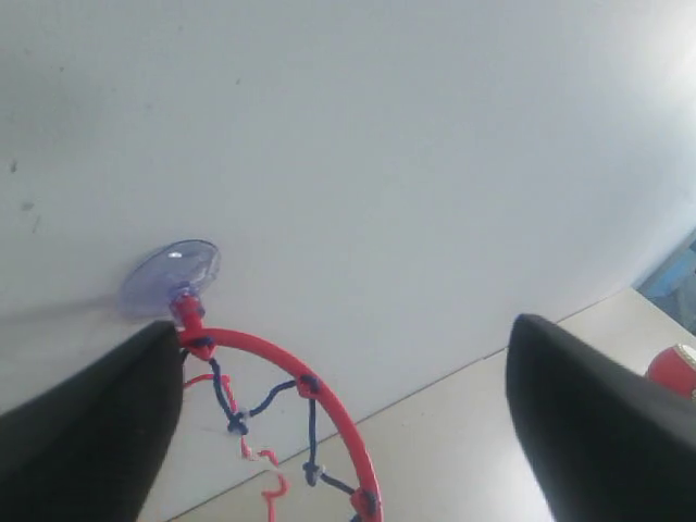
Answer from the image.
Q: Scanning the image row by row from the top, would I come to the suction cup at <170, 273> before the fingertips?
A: Yes.
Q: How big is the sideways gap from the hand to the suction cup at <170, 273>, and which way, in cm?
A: Relative to the jaws, the side-to-side position of the suction cup at <170, 273> is 6.3 cm left.
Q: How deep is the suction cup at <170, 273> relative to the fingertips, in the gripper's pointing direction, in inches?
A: In the gripper's forward direction, the gap from the tips to the suction cup at <170, 273> measures 2.8 in.
